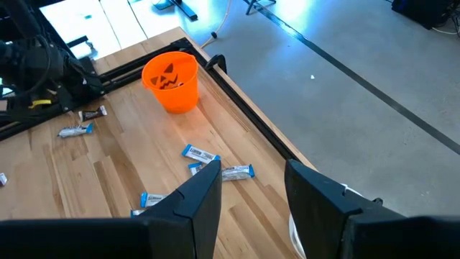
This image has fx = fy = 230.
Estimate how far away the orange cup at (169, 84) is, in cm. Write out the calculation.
Physical span ≈ 16.8 cm
Edge pixels: (169, 52), (169, 111)
Span in the image = 111 - 52 = 59 px
Distance = focal length * physical span / span in the image = 230 * 16.8 / 59 = 65.5 cm
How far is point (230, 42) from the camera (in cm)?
224.8
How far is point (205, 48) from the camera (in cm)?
221.0
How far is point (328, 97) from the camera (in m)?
1.807
